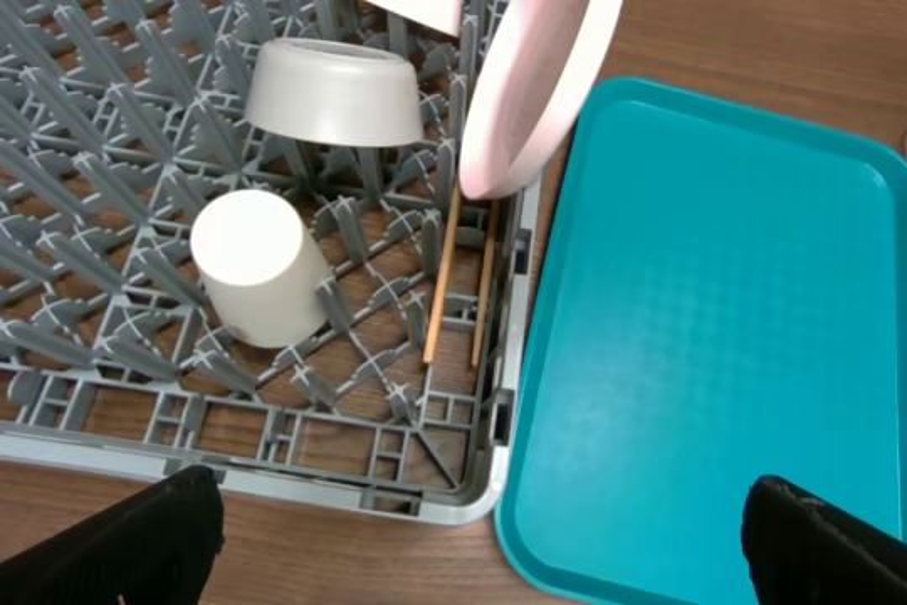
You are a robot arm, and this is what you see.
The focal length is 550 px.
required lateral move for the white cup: left
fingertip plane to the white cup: 188 millimetres
